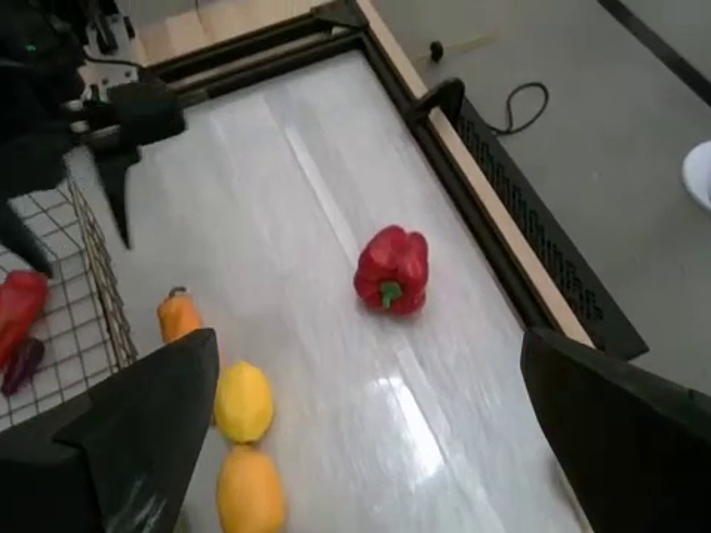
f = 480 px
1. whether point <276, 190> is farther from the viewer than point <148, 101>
Yes
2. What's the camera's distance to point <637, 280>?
145.5 cm
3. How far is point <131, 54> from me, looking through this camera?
64.6 cm
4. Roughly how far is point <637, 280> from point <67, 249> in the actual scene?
148.9 cm
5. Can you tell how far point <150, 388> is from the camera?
7.3 cm
